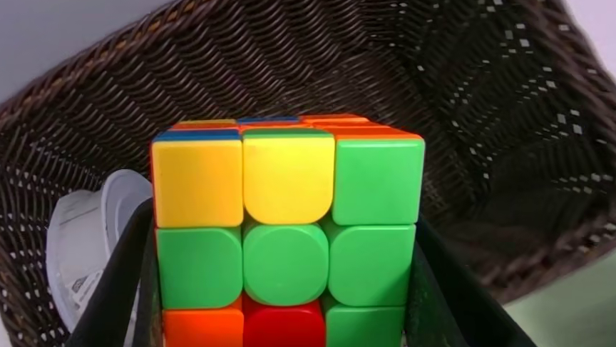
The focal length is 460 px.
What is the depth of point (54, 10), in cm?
21.2
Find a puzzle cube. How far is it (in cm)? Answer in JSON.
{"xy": [287, 180], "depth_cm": 10.2}
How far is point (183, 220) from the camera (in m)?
0.104
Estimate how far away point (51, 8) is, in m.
0.212
